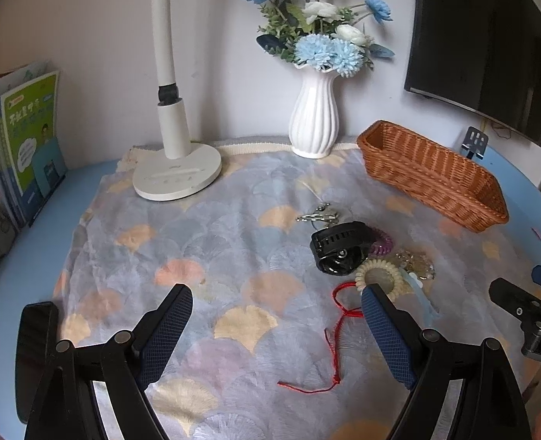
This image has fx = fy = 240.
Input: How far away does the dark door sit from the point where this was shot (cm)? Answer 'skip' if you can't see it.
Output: skip
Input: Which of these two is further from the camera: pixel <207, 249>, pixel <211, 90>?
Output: Pixel <211, 90>.
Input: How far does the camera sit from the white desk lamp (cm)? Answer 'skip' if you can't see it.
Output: 36.1 cm.
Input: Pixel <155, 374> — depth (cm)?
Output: 6.3 cm.
